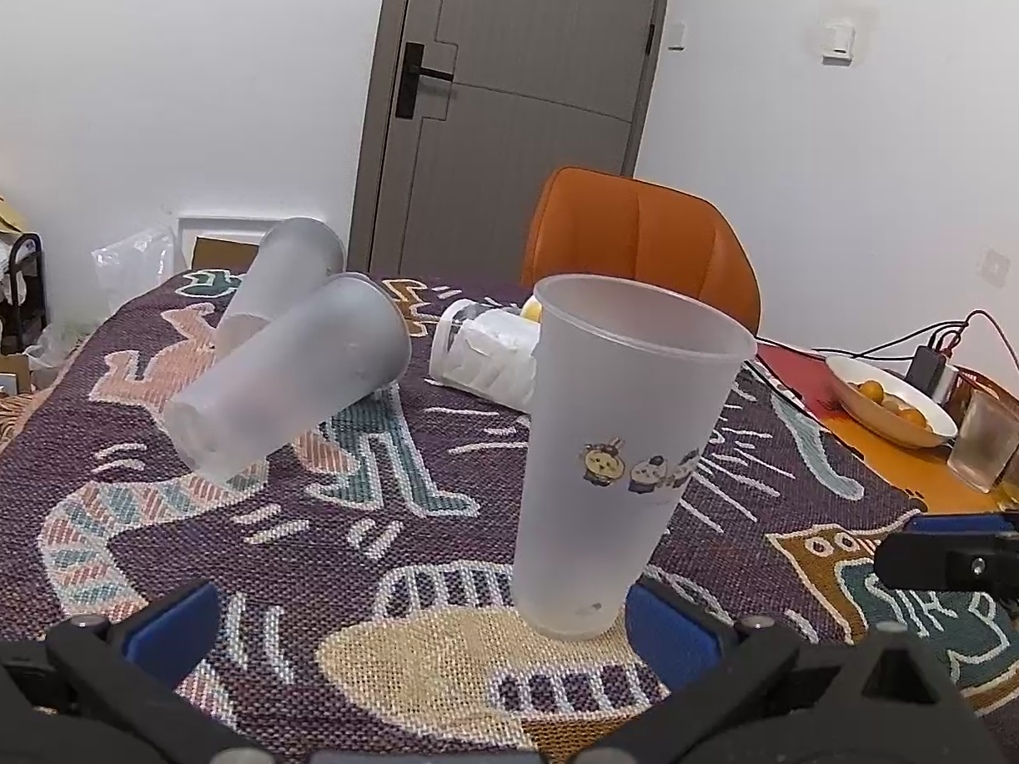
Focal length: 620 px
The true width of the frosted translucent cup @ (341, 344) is 6.4 centimetres.
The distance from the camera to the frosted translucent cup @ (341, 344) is 36.4 centimetres.
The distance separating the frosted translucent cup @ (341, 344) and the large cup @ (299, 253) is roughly 17.7 centimetres.
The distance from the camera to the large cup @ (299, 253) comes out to 50.0 centimetres.
